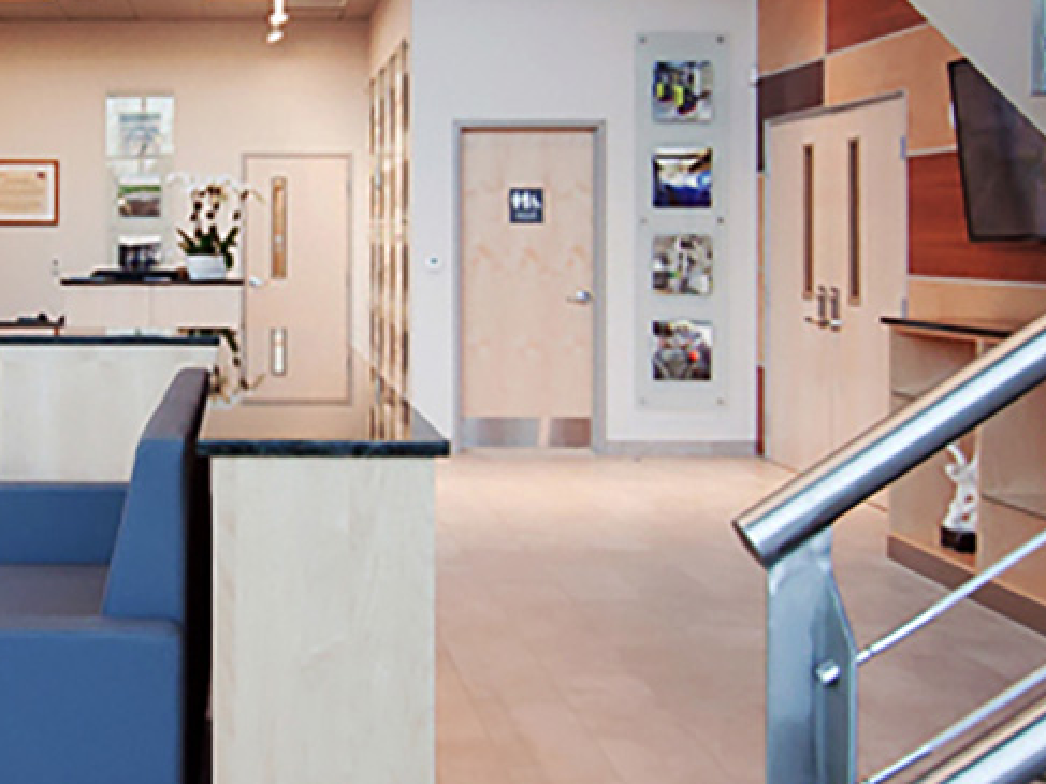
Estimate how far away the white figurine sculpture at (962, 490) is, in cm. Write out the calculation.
Edge pixels: (961, 446), (957, 535)
Actual size ≈ 34.9 cm
Size in the image = √((961 − 957)² + (535 − 446)²) = 89 px
Focal length ≈ 1550 px
Depth = focal length × actual size ÷ size in the image = 1550 × 34.9 ÷ 89 = 607.8 cm
